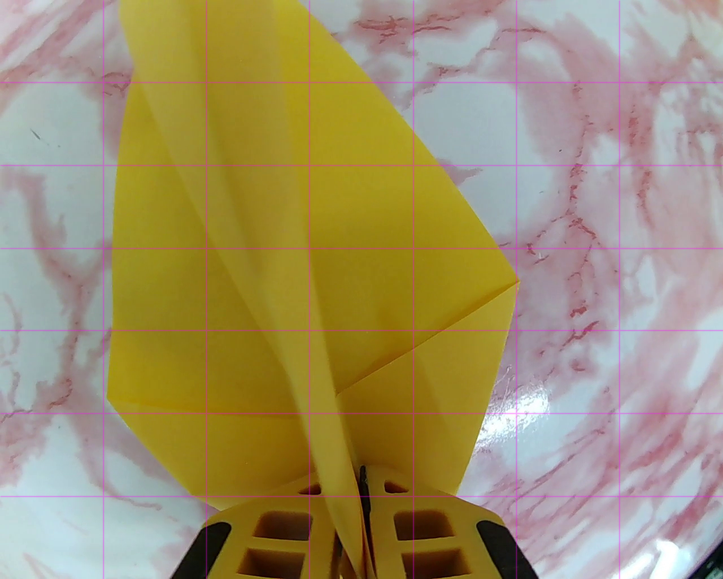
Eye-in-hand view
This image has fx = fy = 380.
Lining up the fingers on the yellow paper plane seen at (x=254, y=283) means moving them 16mm left and 45mm up.
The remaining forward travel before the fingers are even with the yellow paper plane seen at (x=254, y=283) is 17mm.
